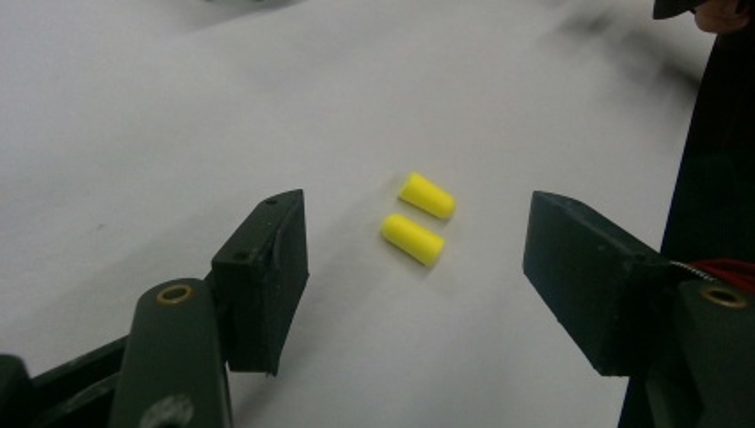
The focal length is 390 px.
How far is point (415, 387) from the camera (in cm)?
13.3
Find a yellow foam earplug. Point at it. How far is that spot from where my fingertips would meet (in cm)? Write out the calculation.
Where the fingertips would meet: pixel (411, 221), depth: about 11.2 cm
Yellow foam earplug: pixel (405, 234), depth: about 15.1 cm
Ahead = object depth - fingertip depth = 15.1 - 11.2 = 3.9 cm
Right of the fingertips: about 0.1 cm
Down from the fingertips: about 0.6 cm
Total distance = sqrt(ahead^2 + right^2 + down^2) = sqrt(3.9^2 + 0.1^2 + 0.6^2) = 3.9 cm
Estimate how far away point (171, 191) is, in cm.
13.8
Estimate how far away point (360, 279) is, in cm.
14.6
